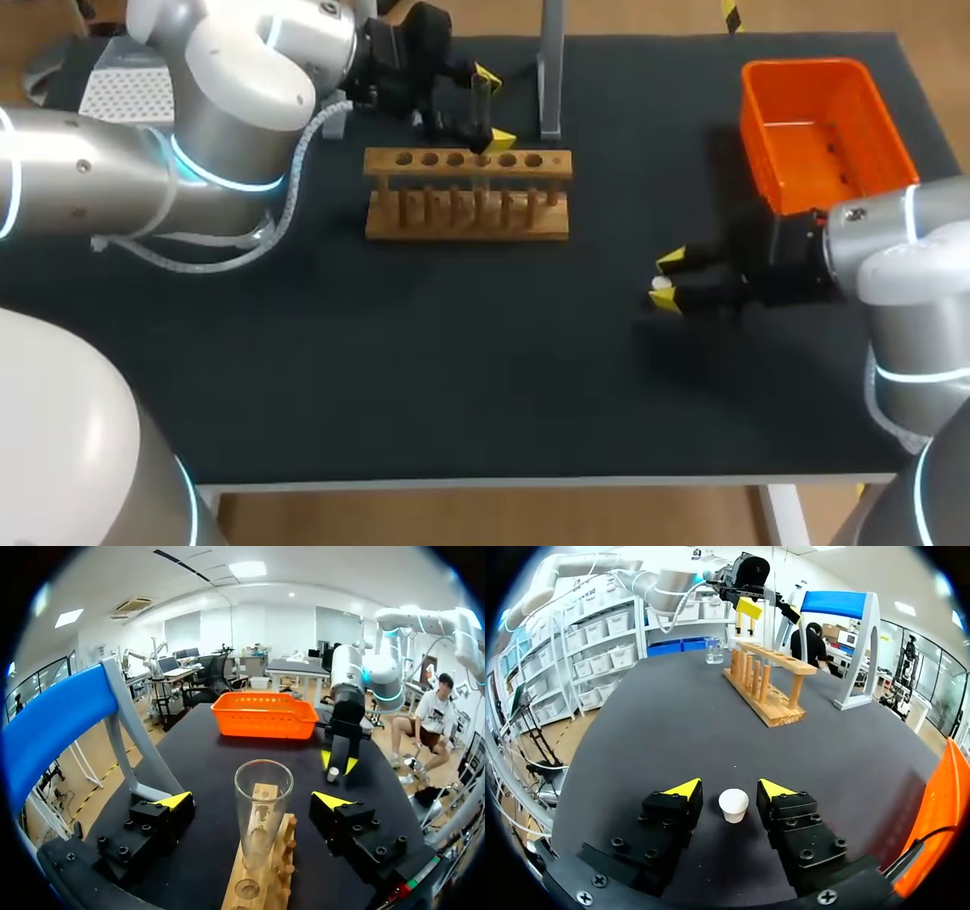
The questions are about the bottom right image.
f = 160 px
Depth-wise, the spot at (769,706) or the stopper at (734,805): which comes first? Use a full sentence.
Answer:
Between the spot at (769,706) and the stopper at (734,805), the one more in the foreground is the stopper at (734,805).
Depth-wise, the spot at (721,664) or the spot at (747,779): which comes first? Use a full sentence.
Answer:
Between the spot at (721,664) and the spot at (747,779), the one more in the foreground is the spot at (747,779).
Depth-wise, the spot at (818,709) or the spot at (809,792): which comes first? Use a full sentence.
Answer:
Between the spot at (818,709) and the spot at (809,792), the one more in the foreground is the spot at (809,792).
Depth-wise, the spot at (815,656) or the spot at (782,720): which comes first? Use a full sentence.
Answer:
Between the spot at (815,656) and the spot at (782,720), the one more in the foreground is the spot at (782,720).
